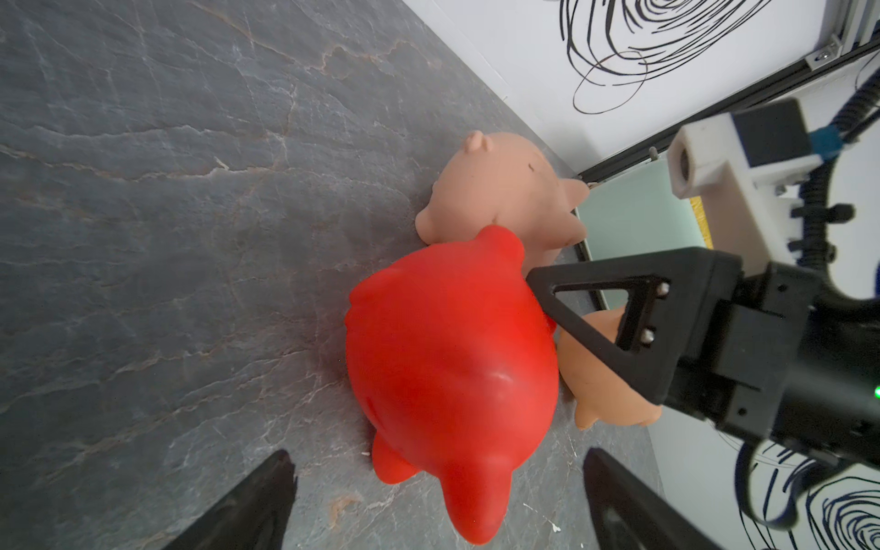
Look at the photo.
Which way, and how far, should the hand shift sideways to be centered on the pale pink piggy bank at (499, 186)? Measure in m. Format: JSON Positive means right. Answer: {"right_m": 0.042}
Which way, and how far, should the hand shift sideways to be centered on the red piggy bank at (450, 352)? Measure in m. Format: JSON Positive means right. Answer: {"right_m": 0.005}
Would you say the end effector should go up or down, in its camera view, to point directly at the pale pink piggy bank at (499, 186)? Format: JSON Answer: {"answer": "up"}
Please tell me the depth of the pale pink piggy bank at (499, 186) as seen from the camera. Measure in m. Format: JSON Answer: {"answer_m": 0.207}
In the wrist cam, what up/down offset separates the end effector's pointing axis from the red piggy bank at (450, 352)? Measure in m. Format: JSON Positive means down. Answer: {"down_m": -0.011}
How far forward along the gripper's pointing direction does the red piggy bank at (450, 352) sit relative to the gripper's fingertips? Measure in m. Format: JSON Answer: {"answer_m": 0.031}
